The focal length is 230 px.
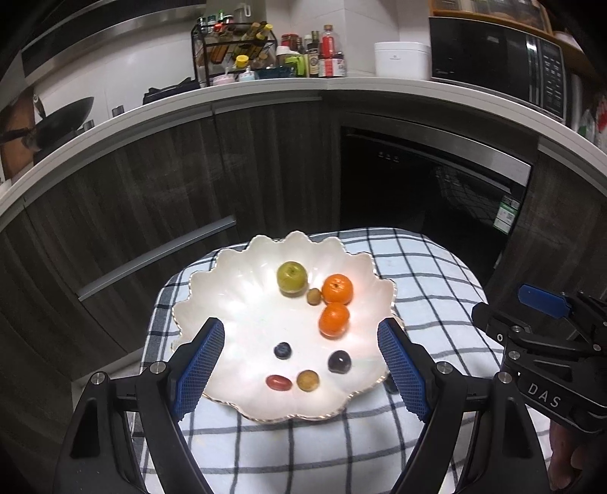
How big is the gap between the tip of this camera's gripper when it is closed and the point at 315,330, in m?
0.19

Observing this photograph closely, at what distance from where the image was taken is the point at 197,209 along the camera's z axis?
60.6 centimetres

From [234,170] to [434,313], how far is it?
0.60 meters

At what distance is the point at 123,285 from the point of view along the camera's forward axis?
0.56 meters

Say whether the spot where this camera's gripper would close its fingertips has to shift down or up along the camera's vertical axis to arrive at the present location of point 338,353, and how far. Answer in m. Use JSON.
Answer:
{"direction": "down", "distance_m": 0.077}

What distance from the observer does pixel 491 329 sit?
105mm

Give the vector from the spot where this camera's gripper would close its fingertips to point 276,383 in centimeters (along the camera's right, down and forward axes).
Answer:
(-2.7, 10.7, 10.8)

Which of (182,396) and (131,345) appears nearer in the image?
(182,396)

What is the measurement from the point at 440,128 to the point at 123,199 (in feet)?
2.63

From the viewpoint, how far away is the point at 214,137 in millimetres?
525

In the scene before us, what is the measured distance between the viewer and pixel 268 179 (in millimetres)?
692

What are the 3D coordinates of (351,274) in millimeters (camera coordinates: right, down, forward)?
(77, 24, 342)

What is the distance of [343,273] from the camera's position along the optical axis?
0.35 meters

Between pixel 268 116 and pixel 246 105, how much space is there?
7.7cm

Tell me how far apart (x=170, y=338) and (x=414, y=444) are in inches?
14.35

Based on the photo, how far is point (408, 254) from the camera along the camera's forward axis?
41.8 centimetres

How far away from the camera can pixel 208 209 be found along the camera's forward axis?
2.054 feet

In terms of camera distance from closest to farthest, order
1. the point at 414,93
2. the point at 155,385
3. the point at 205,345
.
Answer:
1. the point at 155,385
2. the point at 205,345
3. the point at 414,93

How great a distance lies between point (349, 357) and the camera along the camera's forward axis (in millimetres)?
256

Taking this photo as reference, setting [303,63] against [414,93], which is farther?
[303,63]

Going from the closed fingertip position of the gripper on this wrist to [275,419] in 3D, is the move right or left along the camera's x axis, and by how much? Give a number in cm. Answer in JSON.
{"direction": "left", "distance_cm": 2.2}

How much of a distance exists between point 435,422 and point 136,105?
1.23 m

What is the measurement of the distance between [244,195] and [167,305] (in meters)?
0.42

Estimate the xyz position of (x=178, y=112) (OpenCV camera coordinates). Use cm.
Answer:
(-29.7, -35.7, 43.0)

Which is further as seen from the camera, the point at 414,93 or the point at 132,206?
the point at 132,206

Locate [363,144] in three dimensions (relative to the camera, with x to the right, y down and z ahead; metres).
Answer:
(0.195, -0.353, 0.642)

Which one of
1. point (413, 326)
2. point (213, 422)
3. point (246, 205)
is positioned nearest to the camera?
point (213, 422)
